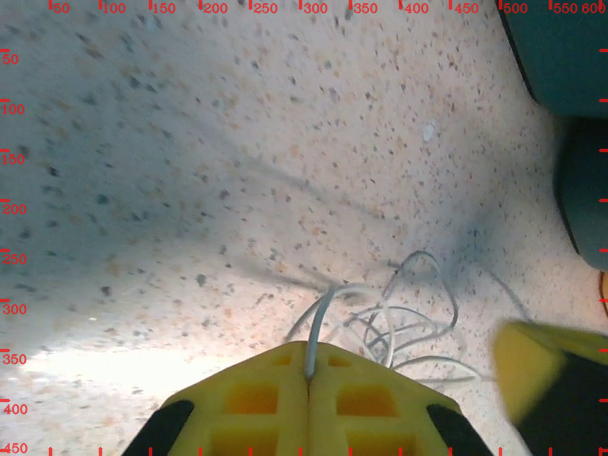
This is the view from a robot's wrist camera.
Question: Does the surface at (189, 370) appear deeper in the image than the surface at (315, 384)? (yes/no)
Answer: Yes.

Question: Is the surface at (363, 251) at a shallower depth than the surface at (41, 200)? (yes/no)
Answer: No.

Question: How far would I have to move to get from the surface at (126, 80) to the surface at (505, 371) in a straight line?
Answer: Approx. 0.17 m.

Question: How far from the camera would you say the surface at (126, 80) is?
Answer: Approx. 0.10 m.

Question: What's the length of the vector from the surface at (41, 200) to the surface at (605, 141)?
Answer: Approx. 0.28 m.

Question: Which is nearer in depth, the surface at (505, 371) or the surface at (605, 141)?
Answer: The surface at (505, 371).

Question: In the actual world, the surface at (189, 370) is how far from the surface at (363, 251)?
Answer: Approx. 0.08 m.

